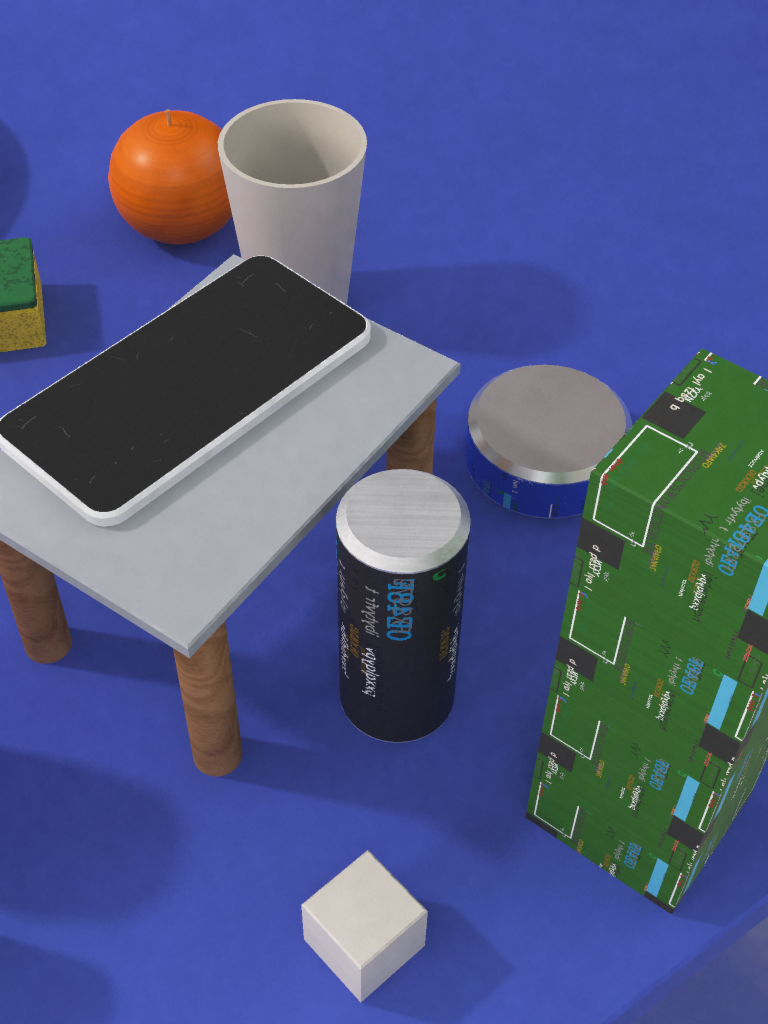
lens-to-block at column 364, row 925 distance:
53.8 centimetres.
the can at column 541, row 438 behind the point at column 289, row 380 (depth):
10.5 centimetres.
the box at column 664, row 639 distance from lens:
46.3 centimetres.
